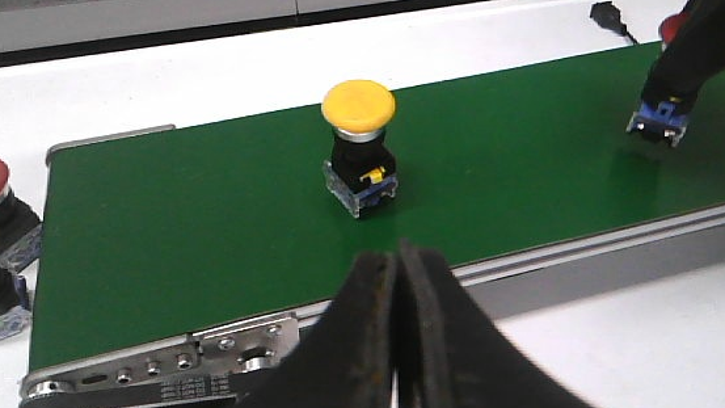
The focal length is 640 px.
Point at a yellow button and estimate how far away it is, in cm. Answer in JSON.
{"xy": [358, 105], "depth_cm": 32.5}
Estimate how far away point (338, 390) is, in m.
0.069
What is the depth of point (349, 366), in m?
0.074
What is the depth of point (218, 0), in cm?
57.9
